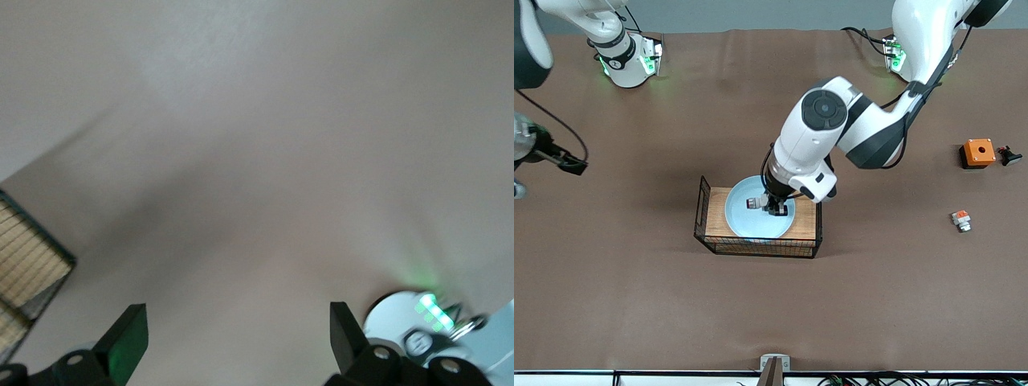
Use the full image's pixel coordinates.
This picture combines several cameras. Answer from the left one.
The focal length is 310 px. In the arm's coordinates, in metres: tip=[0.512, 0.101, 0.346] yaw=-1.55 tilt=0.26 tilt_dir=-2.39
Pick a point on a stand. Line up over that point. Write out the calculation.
Stand: pixel (25, 269)
Going straight down, the gripper lands at: (210, 166)
Gap right in the image: about -0.262 m
Gap up in the image: about -0.117 m
Image right, in the arm's axes = (cos(yaw), sin(yaw)) = (cos(-1.55), sin(-1.55)) = (0.021, -1.000)
Image up, in the arm's axes = (-sin(yaw), cos(yaw)) = (1.000, 0.021)
Move = gap right * image right + gap up * image up = -0.262 * (0.021, -1.000) + (-0.117) * (1.000, 0.021) = (-0.123, 0.260) m
Goal = tip + move = (0.512, 0.101) + (-0.123, 0.260) = (0.389, 0.361) m
Length of the move = sqrt((-0.123)^2 + 0.260^2) = 0.288 m
Lined up already (within 0.02 m)? 0.288 >= 0.02, so no
